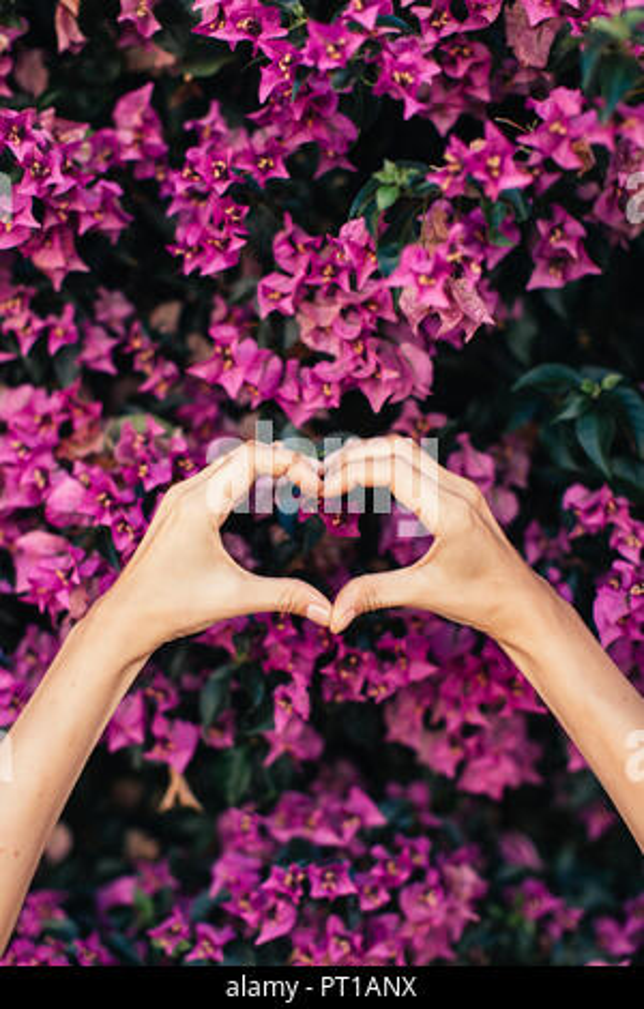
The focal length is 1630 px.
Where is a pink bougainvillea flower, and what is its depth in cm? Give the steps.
Location: (559, 252)
Opposite edges: (557, 286), (563, 209)
Apparent span = sqrt((563 - 557)^2 + (286 - 209)^2) = 77 px
Actual span: about 5.0 cm
Distance from the camera = focal length * actual span / apparent span = 1630 * 5.0 / 77 = 105.8 cm
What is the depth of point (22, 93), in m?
1.113
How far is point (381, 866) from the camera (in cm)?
117.1
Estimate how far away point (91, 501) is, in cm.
107.6
